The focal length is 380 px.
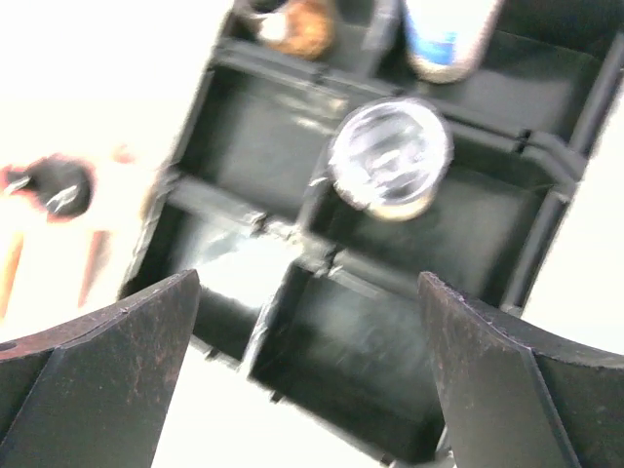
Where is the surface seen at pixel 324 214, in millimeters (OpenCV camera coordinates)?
(4, -14, 312)

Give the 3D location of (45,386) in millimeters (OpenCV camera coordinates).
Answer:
(-50, 28, 69)

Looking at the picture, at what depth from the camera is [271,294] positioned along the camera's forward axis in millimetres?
288

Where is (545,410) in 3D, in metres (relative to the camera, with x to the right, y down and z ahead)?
(0.038, 0.030, 0.063)

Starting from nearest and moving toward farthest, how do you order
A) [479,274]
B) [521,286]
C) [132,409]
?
1. [132,409]
2. [521,286]
3. [479,274]

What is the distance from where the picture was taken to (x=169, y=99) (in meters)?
0.421

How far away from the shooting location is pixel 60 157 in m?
0.320

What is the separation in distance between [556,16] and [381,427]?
34.4 centimetres

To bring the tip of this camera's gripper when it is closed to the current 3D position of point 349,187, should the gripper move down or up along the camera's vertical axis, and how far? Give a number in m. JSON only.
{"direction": "up", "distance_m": 0.044}

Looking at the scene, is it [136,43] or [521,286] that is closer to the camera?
[521,286]

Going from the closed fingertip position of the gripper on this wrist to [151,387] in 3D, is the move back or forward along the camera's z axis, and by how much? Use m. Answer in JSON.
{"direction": "back", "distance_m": 0.039}

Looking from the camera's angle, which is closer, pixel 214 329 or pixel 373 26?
pixel 373 26

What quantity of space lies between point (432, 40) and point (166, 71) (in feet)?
0.980

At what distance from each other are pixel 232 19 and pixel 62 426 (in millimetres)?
324

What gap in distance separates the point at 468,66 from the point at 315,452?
37.1 centimetres

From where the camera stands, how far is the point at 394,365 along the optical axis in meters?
0.341

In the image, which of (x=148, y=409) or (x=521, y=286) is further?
(x=521, y=286)

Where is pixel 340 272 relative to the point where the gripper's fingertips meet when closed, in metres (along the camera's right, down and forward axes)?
(0.021, 0.010, 0.124)

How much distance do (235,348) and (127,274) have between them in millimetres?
133

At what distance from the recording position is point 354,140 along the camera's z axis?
219 mm

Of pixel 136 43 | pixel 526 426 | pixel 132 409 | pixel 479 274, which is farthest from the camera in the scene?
pixel 136 43

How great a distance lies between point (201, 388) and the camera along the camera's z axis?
15.52 inches

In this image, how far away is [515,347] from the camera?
7.6cm

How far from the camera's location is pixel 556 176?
0.260m

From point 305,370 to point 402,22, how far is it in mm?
305

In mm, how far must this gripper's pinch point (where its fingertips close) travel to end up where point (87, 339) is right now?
81

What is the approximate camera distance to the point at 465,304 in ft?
0.342
